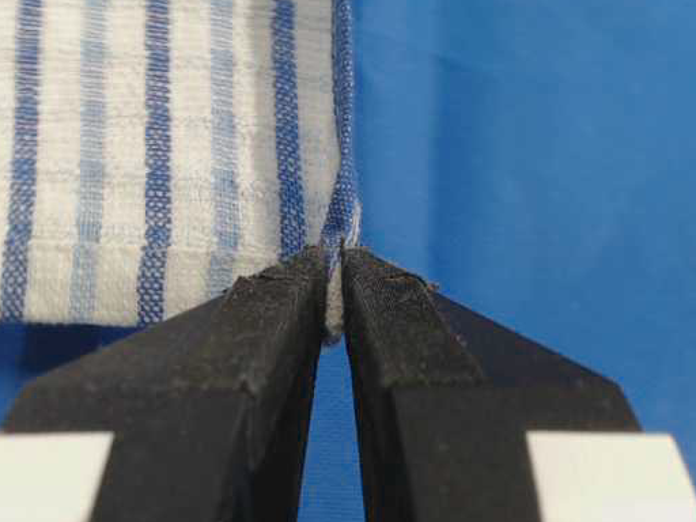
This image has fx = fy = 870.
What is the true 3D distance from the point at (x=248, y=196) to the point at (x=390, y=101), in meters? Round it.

0.04 m.

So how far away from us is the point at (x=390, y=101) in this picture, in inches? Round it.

8 in.

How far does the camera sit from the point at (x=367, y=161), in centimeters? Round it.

20 cm.

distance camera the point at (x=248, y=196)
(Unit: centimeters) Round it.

19 cm.

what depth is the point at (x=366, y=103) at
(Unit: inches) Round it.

8 in.

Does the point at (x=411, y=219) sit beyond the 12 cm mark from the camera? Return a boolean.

True

